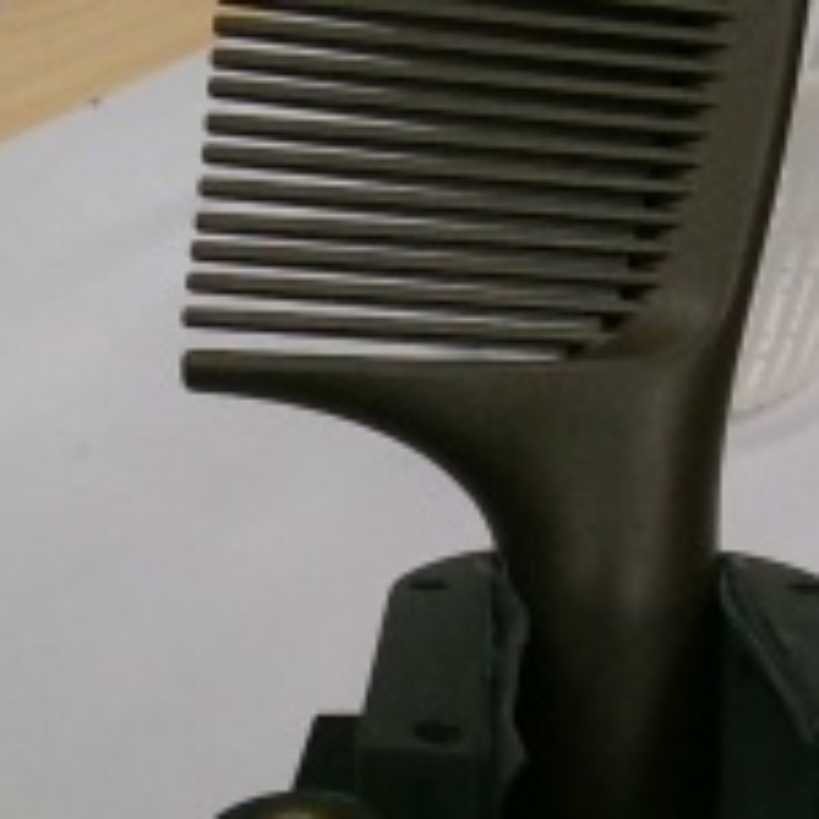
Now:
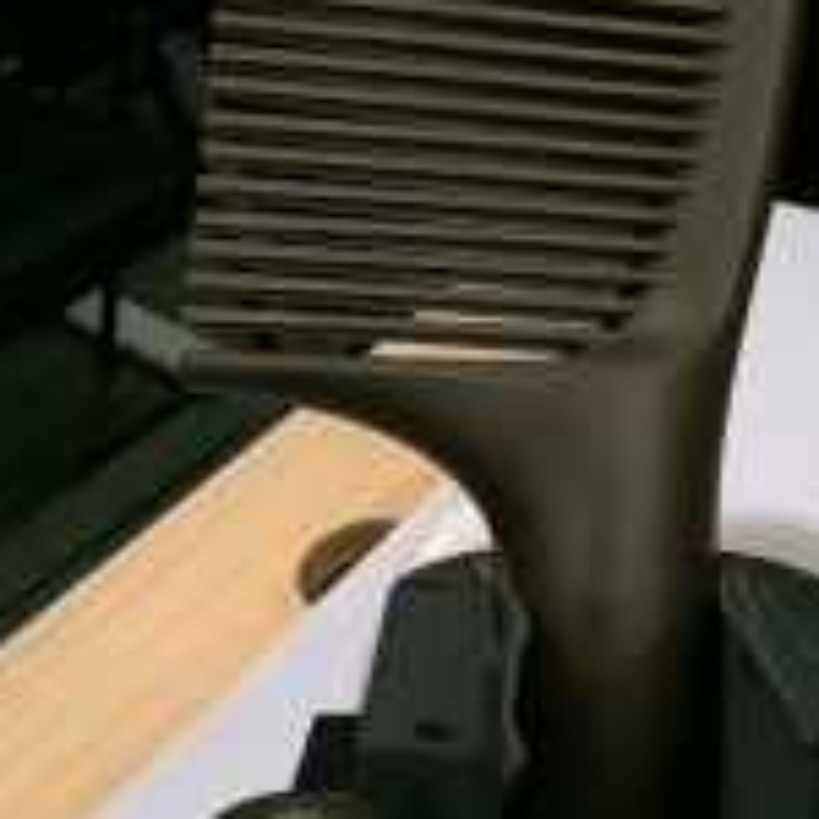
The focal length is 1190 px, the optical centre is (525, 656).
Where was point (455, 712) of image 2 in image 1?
on the gripper
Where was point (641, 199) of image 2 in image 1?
moved
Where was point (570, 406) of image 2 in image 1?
moved
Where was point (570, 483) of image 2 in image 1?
moved
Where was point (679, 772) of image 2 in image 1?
on the gripper
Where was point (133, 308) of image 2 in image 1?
out of view
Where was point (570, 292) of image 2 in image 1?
moved
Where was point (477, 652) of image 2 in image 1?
on the gripper
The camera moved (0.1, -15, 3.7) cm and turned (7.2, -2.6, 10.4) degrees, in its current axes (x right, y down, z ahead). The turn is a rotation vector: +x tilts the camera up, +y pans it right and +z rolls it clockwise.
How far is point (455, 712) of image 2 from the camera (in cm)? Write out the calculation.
Match in image 1: it moves with the camera, so can't triangulate
Depth ≈ 8.3 cm
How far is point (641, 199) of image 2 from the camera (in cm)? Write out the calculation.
Match in image 1: it moved, so can't triangulate
Depth ≈ 10.2 cm
